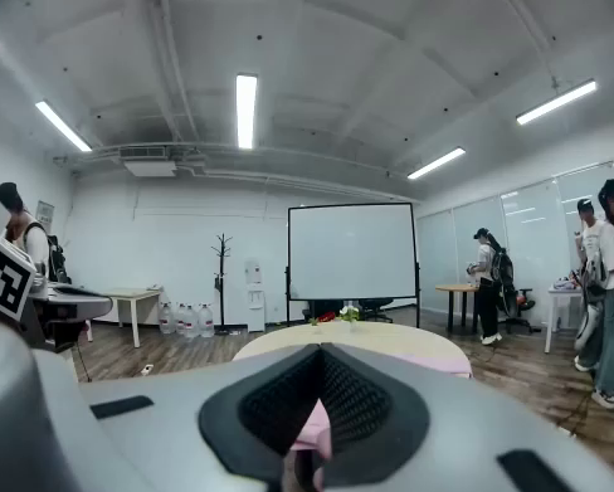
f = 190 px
The camera is separated from the spot at column 274, row 213 by 3.78 metres.
The spot at column 413, row 159 is at a depth of 3.78 metres.
The Euclidean distance from the spot at column 274, row 213 to the spot at column 477, row 344 measures 4.06 metres.
The spot at column 449, row 140 sits 2.96 metres from the camera.
The spot at column 254, row 217 has a depth from the camera of 3.66 metres.
The distance separating the spot at column 293, row 205 and the spot at column 413, row 159 is roughly 2.95 metres.
The estimated distance from the spot at column 449, row 140 to the spot at column 413, row 115 is 1.02 metres.
In this image, the depth of the spot at column 293, row 205 is roughly 3.93 metres.
